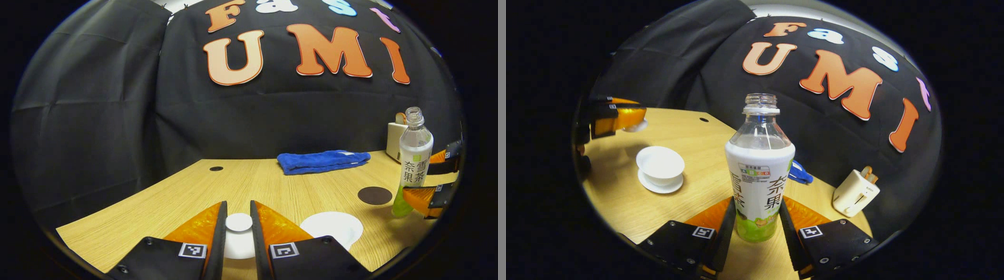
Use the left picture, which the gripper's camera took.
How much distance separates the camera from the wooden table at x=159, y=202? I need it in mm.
around 303 mm
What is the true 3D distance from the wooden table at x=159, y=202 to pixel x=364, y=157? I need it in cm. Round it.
around 69 cm
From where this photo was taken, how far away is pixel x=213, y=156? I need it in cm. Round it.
around 73 cm
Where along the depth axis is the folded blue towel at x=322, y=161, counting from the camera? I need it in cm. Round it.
around 51 cm
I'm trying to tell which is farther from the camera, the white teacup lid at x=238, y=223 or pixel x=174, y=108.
pixel x=174, y=108
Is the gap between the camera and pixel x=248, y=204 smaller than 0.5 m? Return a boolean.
true
